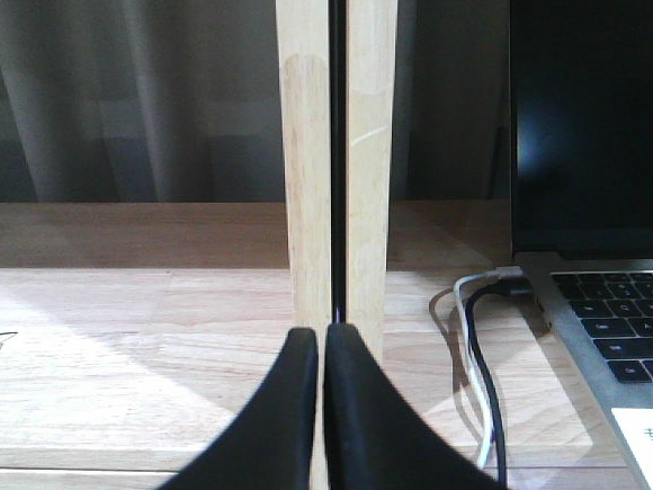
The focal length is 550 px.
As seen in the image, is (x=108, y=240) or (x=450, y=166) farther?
(x=450, y=166)

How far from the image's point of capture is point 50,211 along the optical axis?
0.546 metres

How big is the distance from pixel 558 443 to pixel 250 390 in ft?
0.562

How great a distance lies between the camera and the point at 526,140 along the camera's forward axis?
1.403 ft

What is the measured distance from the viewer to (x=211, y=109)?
609 millimetres

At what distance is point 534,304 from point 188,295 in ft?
0.824

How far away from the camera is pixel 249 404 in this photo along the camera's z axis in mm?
87

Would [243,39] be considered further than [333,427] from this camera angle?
Yes

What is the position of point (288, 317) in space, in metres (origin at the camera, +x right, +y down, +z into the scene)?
(-0.027, 0.051, 0.394)

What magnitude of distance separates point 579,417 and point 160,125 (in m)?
0.487

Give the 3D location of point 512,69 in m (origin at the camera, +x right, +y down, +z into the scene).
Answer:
(0.141, -0.133, 0.421)

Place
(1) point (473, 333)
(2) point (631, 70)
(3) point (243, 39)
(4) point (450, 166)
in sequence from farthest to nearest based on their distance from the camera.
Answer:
(4) point (450, 166) → (3) point (243, 39) → (2) point (631, 70) → (1) point (473, 333)

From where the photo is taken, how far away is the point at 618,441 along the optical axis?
0.288 metres

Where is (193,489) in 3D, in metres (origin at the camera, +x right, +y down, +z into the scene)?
(-0.015, 0.028, 0.065)

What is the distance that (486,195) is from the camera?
0.644 meters

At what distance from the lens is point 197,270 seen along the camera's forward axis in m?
0.445

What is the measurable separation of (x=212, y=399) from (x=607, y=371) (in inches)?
8.98

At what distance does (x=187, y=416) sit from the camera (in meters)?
0.317

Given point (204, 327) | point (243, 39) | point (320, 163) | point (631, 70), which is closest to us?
point (320, 163)

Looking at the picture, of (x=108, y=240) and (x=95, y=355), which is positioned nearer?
(x=95, y=355)

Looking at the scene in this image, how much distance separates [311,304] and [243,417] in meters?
0.167

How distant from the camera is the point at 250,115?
61.4cm

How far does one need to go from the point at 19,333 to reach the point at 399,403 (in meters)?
0.368
